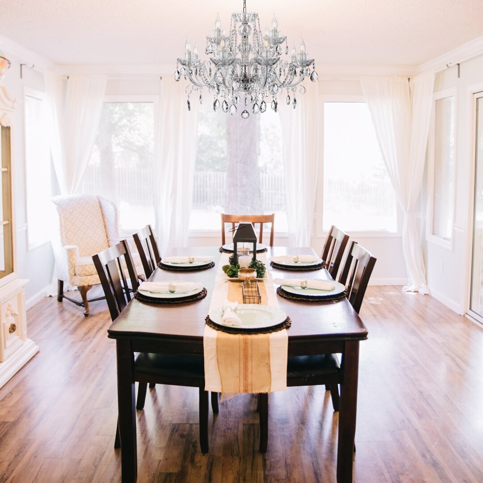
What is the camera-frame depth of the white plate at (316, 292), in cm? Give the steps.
Edges: (286, 292), (345, 287)
True span parallel to the image plane ≈ 30.3 cm
Apparent span = √((345 - 286)² + (292 - 287)²) = 59 px
Focal length ≈ 500 px
Depth = focal length × true span / apparent span = 500 × 30.3 / 59 = 256.8 cm
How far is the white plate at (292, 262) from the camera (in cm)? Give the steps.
Edges: (271, 261), (321, 259)
True span parallel to the image plane ≈ 32.6 cm
Apparent span = √((321 - 271)² + (261 - 259)²) = 50 px
Depth = focal length × true span / apparent span = 500 × 32.6 / 50 = 326.0 cm
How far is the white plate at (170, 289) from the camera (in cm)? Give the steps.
Edges: (137, 288), (202, 289)
True span parallel to the image plane ≈ 32.3 cm
Apparent span = √((202 - 137)² + (289 - 288)²) = 65 px
Depth = focal length × true span / apparent span = 500 × 32.3 / 65 = 248.5 cm
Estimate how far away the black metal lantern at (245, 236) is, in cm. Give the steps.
Edges: (251, 223), (253, 260)
True span parallel to the image plane ≈ 21.1 cm
Apparent span = √((253 - 251)² + (260 - 223)²) = 37 px
Depth = focal length × true span / apparent span = 500 × 21.1 / 37 = 285.1 cm
